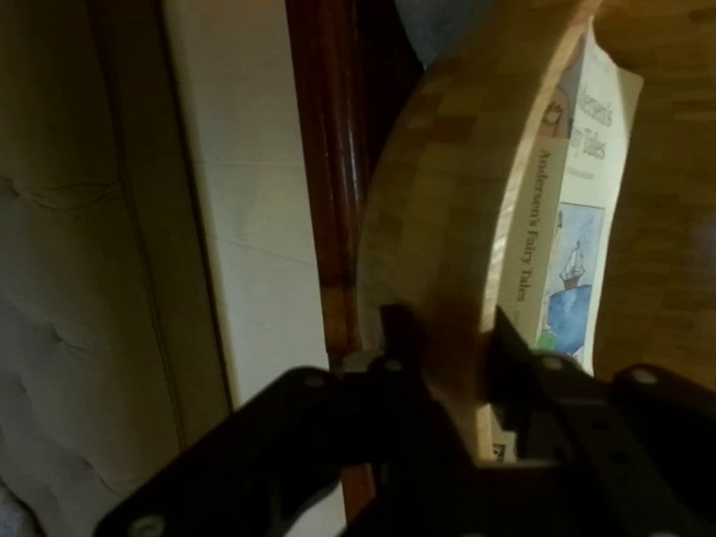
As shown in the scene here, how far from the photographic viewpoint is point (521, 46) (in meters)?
0.15

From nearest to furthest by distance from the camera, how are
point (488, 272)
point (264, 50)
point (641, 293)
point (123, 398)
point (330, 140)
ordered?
point (488, 272)
point (330, 140)
point (641, 293)
point (264, 50)
point (123, 398)

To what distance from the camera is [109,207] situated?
531mm

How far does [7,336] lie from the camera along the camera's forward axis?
0.62m

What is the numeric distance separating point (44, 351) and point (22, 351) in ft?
0.15

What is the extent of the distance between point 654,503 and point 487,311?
69mm

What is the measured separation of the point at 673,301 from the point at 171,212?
471 millimetres

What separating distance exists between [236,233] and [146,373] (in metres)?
0.18

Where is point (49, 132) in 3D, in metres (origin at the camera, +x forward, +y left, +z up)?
(0.495, 0.282, 0.124)

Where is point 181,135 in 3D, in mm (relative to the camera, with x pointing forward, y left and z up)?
(591, 192, 145)

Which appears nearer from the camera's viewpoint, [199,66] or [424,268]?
[424,268]

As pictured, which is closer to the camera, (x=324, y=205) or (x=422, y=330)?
(x=422, y=330)

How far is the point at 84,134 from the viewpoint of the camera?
0.51 metres

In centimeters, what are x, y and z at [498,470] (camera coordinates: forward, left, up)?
(9.6, -2.5, -3.5)

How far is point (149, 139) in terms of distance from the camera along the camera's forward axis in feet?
1.82

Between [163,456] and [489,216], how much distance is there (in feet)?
1.91

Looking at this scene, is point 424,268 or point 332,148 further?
point 332,148

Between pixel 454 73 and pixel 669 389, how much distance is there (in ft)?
0.35

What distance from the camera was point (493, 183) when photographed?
0.14 metres

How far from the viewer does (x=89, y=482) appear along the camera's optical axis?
63.6 cm

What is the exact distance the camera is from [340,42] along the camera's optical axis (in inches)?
10.38

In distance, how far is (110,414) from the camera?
58.0 cm

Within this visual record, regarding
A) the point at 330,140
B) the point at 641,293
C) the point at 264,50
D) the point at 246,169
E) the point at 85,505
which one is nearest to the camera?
the point at 330,140
